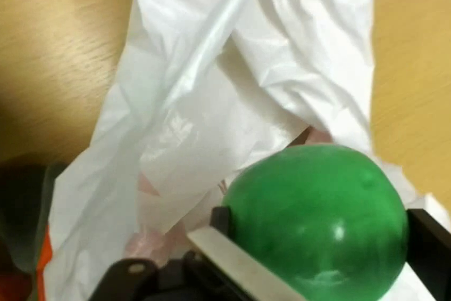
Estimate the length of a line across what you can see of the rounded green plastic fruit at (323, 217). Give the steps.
Physical span ≈ 6.6 cm
Endpoints: (255, 164), (397, 275)
Span in pixels = sqrt((397 - 255)^2 + (275 - 164)^2) = 180 px
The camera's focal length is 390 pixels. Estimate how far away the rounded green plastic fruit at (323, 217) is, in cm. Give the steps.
Distance from the camera = focal length * physical span / span in pixels = 390 * 6.6 / 180 = 14.3 cm
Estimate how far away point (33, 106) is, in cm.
29.1
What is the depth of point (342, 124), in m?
0.294
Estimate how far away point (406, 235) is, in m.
0.148
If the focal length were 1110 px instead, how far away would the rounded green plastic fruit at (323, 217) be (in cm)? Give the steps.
Distance from the camera = focal length * physical span / span in pixels = 1110 * 6.6 / 180 = 40.7 cm
